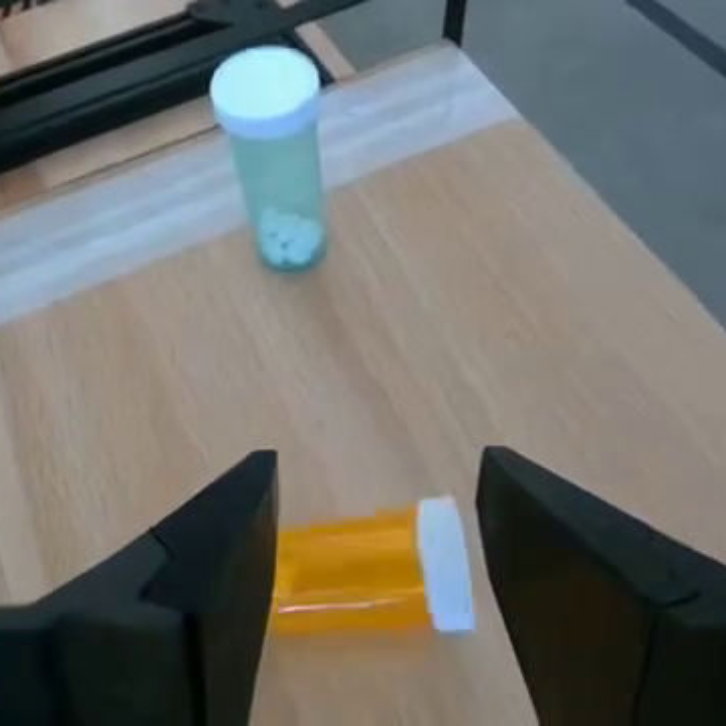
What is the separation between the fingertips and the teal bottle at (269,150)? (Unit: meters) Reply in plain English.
My estimate: 0.094 meters.
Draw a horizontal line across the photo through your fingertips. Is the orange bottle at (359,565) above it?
No.
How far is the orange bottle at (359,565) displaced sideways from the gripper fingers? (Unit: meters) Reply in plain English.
0.002 meters left, more or less.
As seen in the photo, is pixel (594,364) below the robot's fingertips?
No.
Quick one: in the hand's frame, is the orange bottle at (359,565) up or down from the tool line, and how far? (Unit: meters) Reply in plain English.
Target offset 0.037 meters down.
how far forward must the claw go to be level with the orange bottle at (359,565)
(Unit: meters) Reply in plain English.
0.025 meters in the pointing direction.
